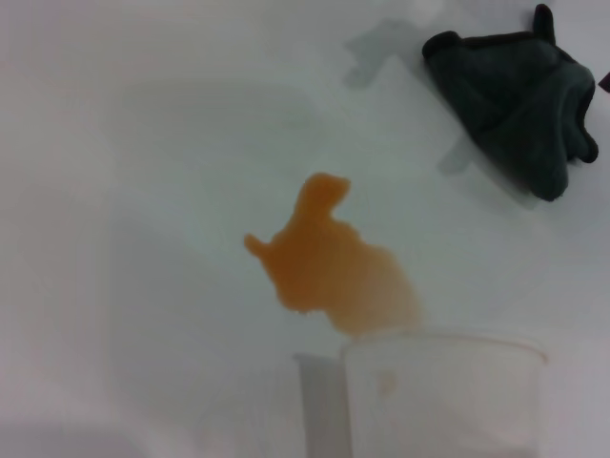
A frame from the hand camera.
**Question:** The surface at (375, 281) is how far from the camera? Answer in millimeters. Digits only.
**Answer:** 267

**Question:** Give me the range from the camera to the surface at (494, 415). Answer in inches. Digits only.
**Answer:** 9.9

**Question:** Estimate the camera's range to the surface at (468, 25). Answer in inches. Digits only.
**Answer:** 15.0

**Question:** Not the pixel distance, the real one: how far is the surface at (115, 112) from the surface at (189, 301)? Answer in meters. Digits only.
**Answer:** 0.099

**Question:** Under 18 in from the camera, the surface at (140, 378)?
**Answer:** Yes

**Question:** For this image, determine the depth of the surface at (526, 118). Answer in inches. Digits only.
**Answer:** 12.4

